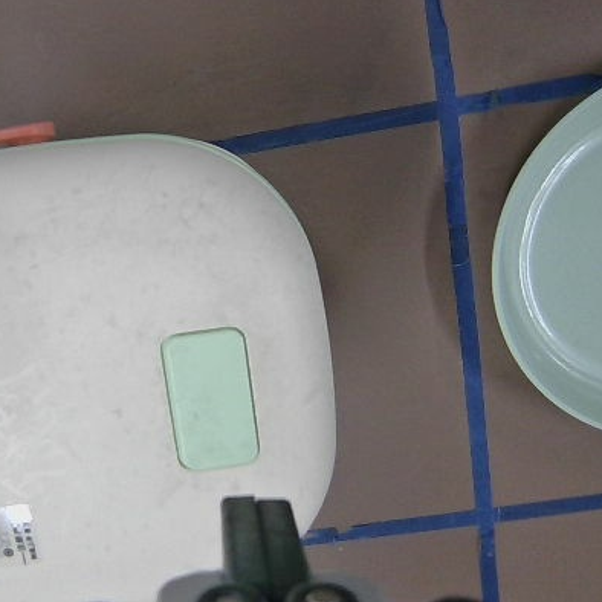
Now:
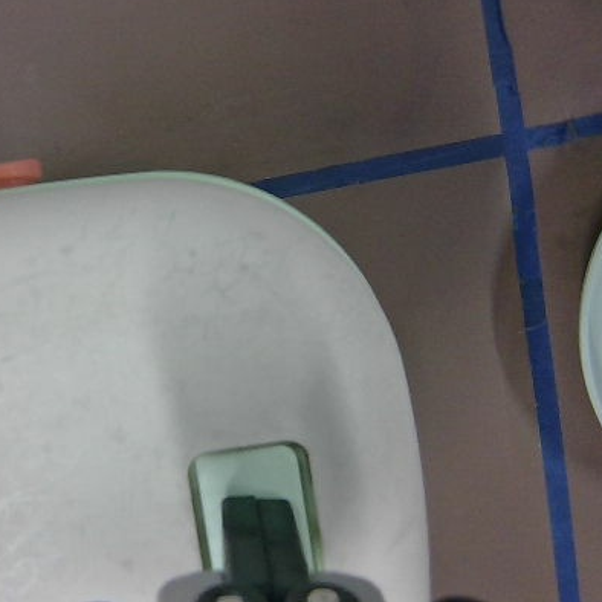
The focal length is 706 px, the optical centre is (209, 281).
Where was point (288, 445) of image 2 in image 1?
[231, 330]
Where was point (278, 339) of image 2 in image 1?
[225, 256]
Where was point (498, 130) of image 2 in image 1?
[434, 98]
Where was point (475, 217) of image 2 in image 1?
[413, 171]
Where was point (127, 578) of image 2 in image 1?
[118, 422]
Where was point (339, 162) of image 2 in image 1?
[300, 122]
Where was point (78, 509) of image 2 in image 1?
[84, 373]
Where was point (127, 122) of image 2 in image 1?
[121, 85]
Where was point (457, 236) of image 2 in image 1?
[397, 186]
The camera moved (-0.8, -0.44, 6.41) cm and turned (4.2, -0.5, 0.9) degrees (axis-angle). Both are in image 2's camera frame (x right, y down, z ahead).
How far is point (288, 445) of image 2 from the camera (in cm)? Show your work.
Match in image 1: (231, 330)
Lens distortion: small
Corrected for the turn = (231, 330) rotated by (-4.2, 0.5, -0.9) degrees = (239, 382)
Shift in y = 382 - 445 = -63 px
Pixels from centre = 382 - 281 = 101 px
Depth = (focal length × move down - pixels from centre × move ahead) / shift = (706 × (-0.44) - 101 × 6.41) / (-63) = (-310.64 - 647.41) / (-63) = -958.05 / (-63) = 15.2 cm
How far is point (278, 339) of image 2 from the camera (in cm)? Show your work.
Match in image 1: (225, 256)
Lens distortion: small
Corrected for the turn = (225, 256) rotated by (-4.2, 0.5, -0.9) degrees = (231, 307)
Shift in x = 231 - 278 = -47 px
Pixels from centre = 231 - 209 = 22 px
Depth = (focal length × move right - pixels from centre × move ahead) / shift = (706 × (-0.8) - 22 × 6.41) / (-47) = (-564.8 - 141.02) / (-47) = -705.82 / (-47) = 15.0 cm
